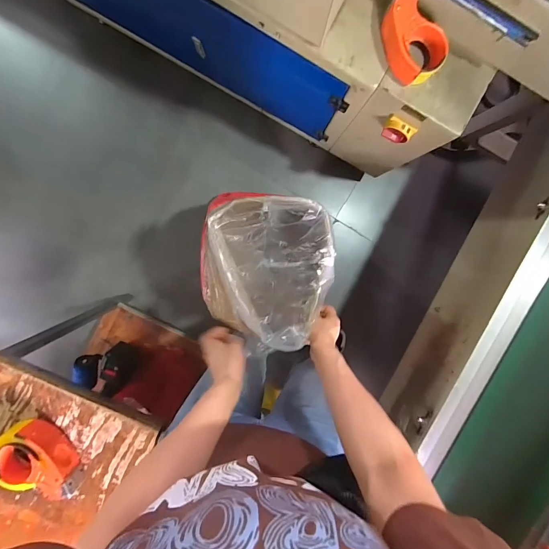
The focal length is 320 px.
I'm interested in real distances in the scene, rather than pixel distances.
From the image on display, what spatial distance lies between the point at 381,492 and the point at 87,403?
1.950 feet

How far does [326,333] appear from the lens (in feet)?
1.83

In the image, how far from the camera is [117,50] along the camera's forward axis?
3.782 ft

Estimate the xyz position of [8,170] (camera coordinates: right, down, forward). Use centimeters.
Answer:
(-103.2, -40.5, 127.3)

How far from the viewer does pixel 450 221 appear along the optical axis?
131.7 cm

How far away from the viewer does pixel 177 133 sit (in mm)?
1241

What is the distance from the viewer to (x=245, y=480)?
30.0 centimetres

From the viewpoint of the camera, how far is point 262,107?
43.88 inches

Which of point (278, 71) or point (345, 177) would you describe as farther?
point (345, 177)

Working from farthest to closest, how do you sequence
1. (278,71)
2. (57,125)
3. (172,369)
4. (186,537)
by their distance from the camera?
(57,125)
(172,369)
(278,71)
(186,537)

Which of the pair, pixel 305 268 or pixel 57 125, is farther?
pixel 57 125

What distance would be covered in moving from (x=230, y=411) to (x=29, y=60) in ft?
4.75

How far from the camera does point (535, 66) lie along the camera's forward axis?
22.05 inches

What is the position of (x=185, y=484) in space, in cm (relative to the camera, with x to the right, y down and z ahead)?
(-9.2, 21.9, 34.1)

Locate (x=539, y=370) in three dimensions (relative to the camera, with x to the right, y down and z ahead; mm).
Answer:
(682, 248, 789)

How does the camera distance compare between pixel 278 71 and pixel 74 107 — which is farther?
pixel 74 107

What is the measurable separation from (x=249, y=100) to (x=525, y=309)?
1047mm

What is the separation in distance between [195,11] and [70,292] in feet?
4.09

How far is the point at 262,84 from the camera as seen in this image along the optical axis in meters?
1.06

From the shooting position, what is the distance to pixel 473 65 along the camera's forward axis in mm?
612

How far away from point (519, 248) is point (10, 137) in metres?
1.70

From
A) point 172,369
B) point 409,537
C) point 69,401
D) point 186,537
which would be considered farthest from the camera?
point 172,369

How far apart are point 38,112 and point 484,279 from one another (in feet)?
5.32
